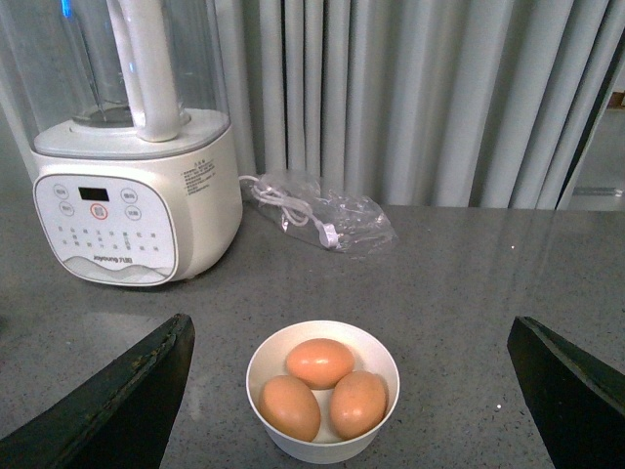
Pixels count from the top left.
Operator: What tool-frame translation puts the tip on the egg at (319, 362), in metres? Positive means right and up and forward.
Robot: (-0.003, -0.179, 0.152)
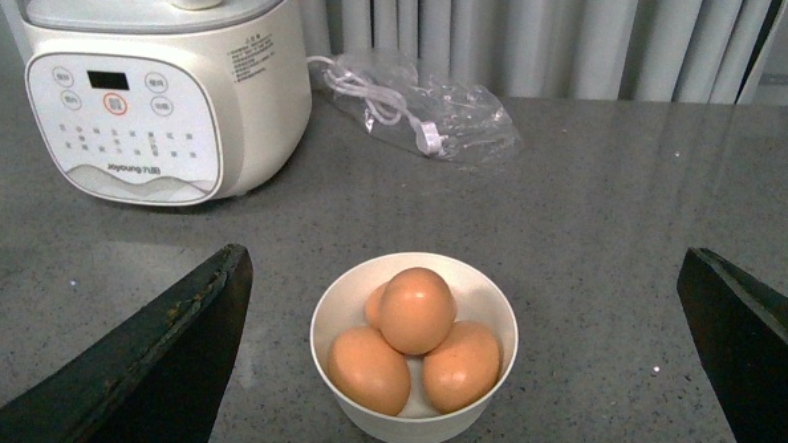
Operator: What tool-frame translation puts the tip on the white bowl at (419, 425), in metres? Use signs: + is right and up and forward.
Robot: (-0.005, -0.181, 0.079)
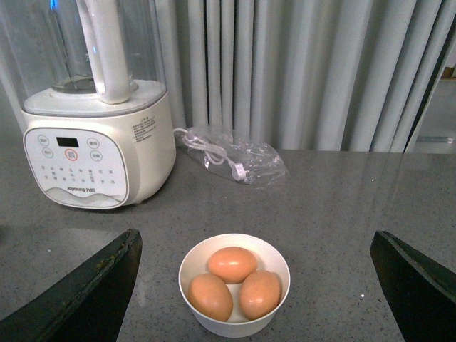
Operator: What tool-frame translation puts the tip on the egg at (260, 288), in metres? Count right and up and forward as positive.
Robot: (0.024, -0.174, 0.115)
